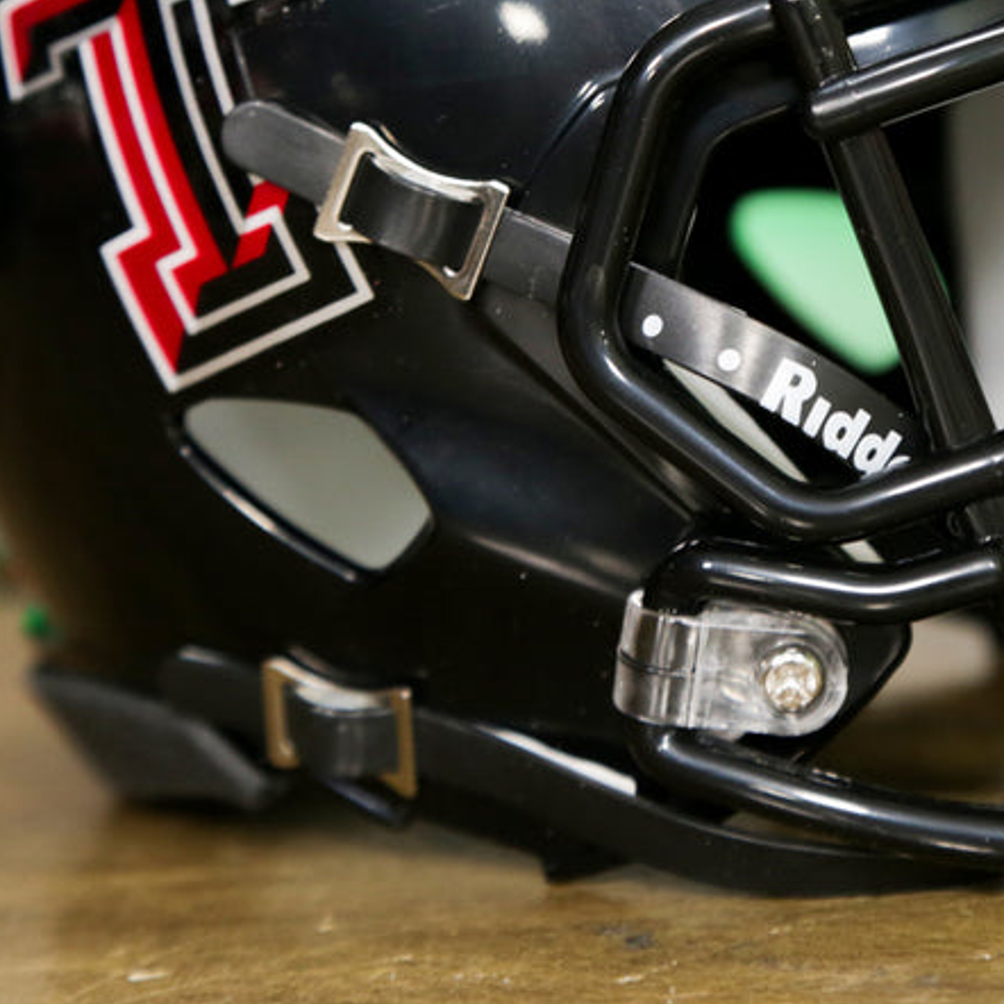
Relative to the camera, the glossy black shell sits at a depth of 13.4 inches.
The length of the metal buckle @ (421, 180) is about 0.6 inches.
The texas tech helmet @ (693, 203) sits 13.3 inches from the camera.
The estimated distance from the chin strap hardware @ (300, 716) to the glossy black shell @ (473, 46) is 2.6 inches.
